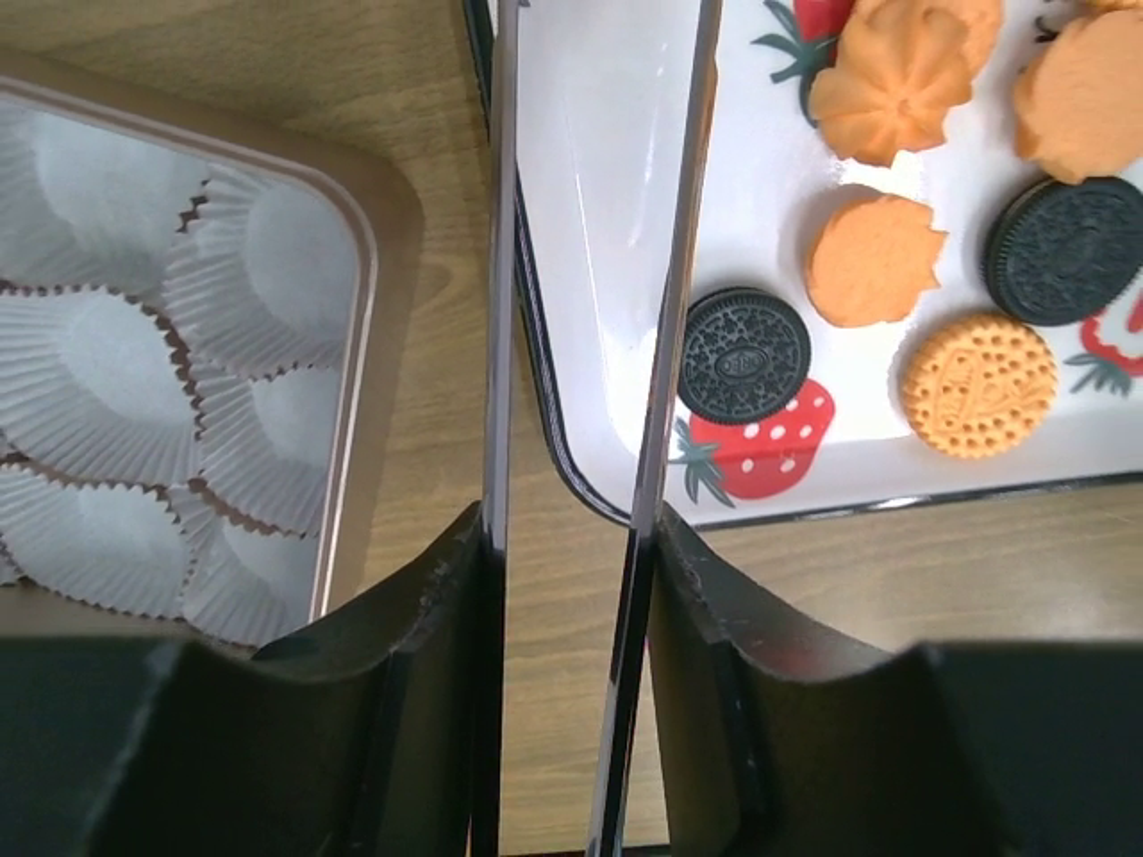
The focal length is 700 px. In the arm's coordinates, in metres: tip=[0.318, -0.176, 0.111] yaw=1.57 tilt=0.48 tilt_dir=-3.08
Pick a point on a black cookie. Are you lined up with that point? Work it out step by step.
Black cookie: at (747, 340)
Spot straight below the gripper: (582, 373)
Gap right in the picture ≈ 0.053 m
Gap up in the picture ≈ 0.013 m
Picture right, in the arm's axes = (cos(yaw), sin(yaw)) = (cos(1.57), sin(1.57)) = (0.001, 1.000)
Picture up, in the arm's axes = (-sin(yaw), cos(yaw)) = (-1.000, 0.001)
Move = gap right × picture right + gap up × picture up = 0.053 × (0.001, 1.000) + 0.013 × (-1.000, 0.001) = (-0.013, 0.053) m
New position = tip + move = (0.318, -0.176) + (-0.013, 0.053) = (0.305, -0.123) m
Length of the move = √((-0.013)² + 0.053²) = 0.055 m
Lined up (within 0.02 m)? 0.055 ≥ 0.02, so no
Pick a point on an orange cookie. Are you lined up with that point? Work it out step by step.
Orange cookie: at (977, 391)
Spot straight below the gripper: (582, 373)
Gap right in the picture ≈ 0.131 m
Gap up in the picture ≈ -0.005 m
Picture right, in the arm's axes = (cos(yaw), sin(yaw)) = (cos(1.57), sin(1.57)) = (0.001, 1.000)
Picture up, in the arm's axes = (-sin(yaw), cos(yaw)) = (-1.000, 0.001)
Move = gap right × picture right + gap up × picture up = 0.131 × (0.001, 1.000) + (-0.005) × (-1.000, 0.001) = (0.005, 0.131) m
New position = tip + move = (0.318, -0.176) + (0.005, 0.131) = (0.323, -0.045) m
Length of the move = √(0.005² + 0.131²) = 0.131 m
Lined up (within 0.02 m)? 0.131 ≥ 0.02, so no
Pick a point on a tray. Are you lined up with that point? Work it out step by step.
Tray: at (604, 66)
Spot straight below the gripper: (582, 373)
Gap right in the picture ≈ 0.007 m
Gap up in the picture ≈ 0.094 m
Picture right, in the arm's axes = (cos(yaw), sin(yaw)) = (cos(1.57), sin(1.57)) = (0.001, 1.000)
Picture up, in the arm's axes = (-sin(yaw), cos(yaw)) = (-1.000, 0.001)
Move = gap right × picture right + gap up × picture up = 0.007 × (0.001, 1.000) + 0.094 × (-1.000, 0.001) = (-0.094, 0.007) m
New position = tip + move = (0.318, -0.176) + (-0.094, 0.007) = (0.224, -0.169) m
Length of the move = √((-0.094)² + 0.007²) = 0.094 m
Lined up (within 0.02 m)? 0.094 ≥ 0.02, so no
